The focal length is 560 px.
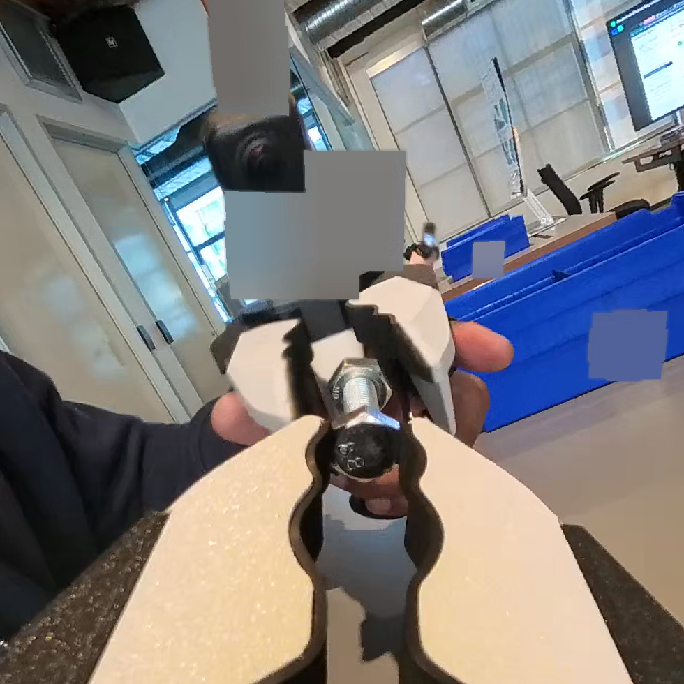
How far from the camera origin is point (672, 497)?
11.52 inches

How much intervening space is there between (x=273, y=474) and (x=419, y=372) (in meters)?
0.079

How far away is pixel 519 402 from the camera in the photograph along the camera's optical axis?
50.1 centimetres

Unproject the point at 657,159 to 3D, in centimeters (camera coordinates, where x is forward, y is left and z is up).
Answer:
(426.6, -224.6, 120.2)

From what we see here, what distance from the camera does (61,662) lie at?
6.4 centimetres

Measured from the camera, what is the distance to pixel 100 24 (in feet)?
13.624

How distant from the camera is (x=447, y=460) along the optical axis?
108 mm

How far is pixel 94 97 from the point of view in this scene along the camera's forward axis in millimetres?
4250

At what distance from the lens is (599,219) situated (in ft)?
5.610

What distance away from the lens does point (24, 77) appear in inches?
139.45

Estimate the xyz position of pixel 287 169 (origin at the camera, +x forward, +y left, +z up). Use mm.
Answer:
(274, 23, 71)

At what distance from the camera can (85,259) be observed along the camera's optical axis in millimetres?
3244

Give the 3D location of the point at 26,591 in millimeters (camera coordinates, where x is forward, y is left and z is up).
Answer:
(317, 188, -152)
